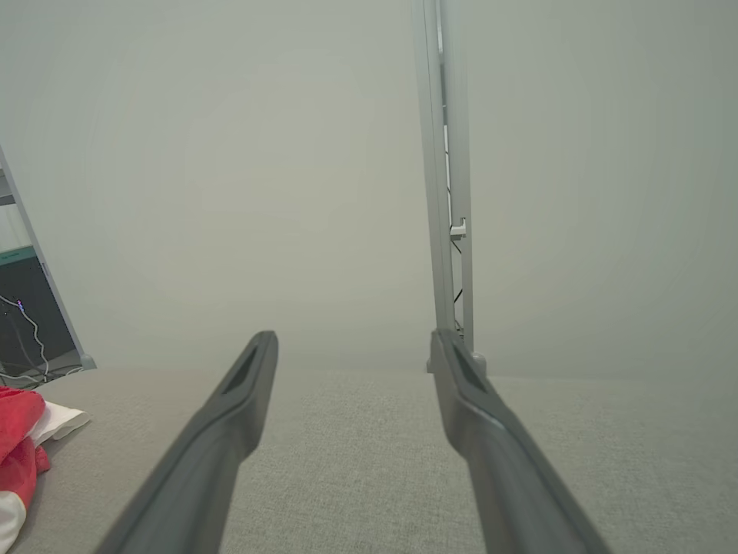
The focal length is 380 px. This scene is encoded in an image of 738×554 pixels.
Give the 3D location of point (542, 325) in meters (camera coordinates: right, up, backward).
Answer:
(0.305, -0.085, -0.683)

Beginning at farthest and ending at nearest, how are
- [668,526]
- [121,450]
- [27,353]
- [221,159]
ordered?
[27,353]
[221,159]
[121,450]
[668,526]

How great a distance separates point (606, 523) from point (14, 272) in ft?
5.219

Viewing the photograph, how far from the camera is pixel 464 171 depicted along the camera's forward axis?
0.632 m

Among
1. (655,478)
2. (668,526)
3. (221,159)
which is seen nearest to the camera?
(668,526)

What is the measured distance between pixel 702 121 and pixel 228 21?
28.76 inches

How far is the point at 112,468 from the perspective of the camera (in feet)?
1.099

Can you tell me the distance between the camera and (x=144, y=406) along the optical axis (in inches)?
17.51

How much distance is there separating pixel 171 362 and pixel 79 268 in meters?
0.314

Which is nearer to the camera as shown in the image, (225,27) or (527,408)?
(527,408)

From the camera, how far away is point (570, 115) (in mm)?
566

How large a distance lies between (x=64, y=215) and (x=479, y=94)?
91.0 cm

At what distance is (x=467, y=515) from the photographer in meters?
0.258

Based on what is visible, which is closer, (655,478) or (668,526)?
(668,526)

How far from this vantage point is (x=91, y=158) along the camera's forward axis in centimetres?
75.4

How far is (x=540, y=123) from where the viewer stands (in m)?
0.580

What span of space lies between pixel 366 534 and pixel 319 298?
53.3cm

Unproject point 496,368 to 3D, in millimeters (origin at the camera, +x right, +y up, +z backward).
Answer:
(242, -174, -733)

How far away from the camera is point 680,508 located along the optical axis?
251 millimetres

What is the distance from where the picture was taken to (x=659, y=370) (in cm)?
65.2

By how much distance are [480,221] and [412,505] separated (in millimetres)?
485

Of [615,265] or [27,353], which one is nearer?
[615,265]

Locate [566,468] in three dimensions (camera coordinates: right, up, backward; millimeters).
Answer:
(149, -145, -291)
